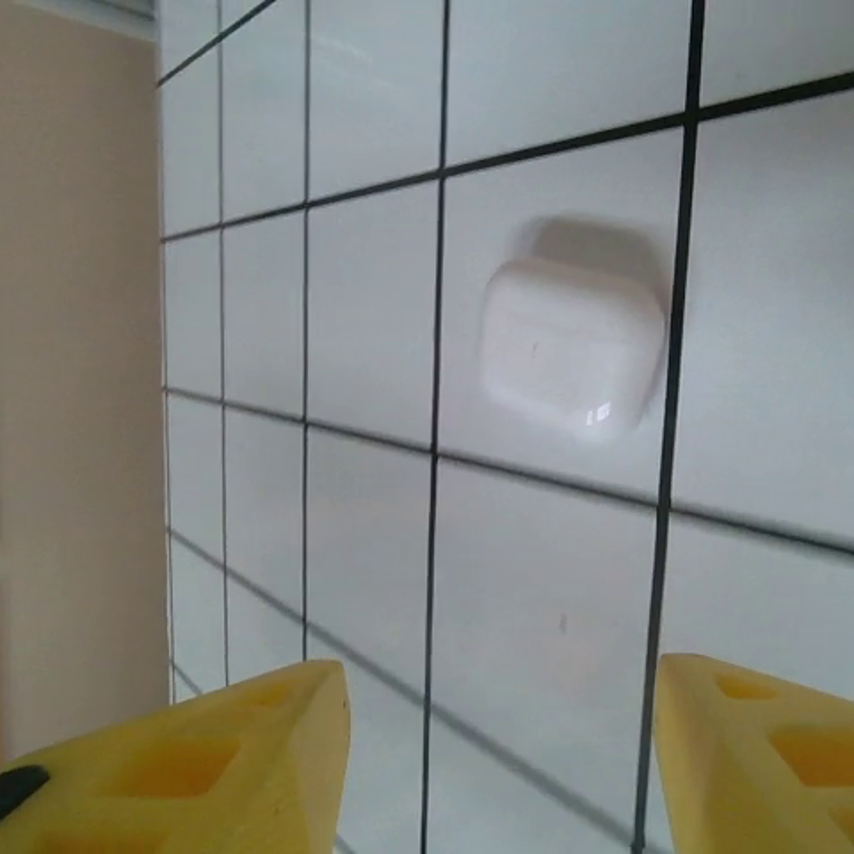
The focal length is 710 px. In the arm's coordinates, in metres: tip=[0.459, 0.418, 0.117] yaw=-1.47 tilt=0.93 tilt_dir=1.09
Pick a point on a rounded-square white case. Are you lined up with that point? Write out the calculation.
Rounded-square white case: pixel (572, 349)
Where the gripper would land if lowered straight down: (826, 580)
Error right in the picture: about -0.058 m
Error up in the picture: about 0.056 m
Picture right, in the arm's axes = (cos(yaw), sin(yaw)) = (cos(-1.47), sin(-1.47)) = (0.101, -0.995)
Picture up, in the arm's axes = (-sin(yaw), cos(yaw)) = (0.995, 0.101)
Move = error right * picture right + error up * picture up = -0.058 * (0.101, -0.995) + 0.056 * (0.995, 0.101) = (0.050, 0.063) m
Goal = tip + move = (0.459, 0.418) + (0.050, 0.063) = (0.509, 0.481) m
Length of the move = sqrt(0.050^2 + 0.063^2) = 0.080 m
Lined up (within 0.02 m)? 0.080 >= 0.02, so no
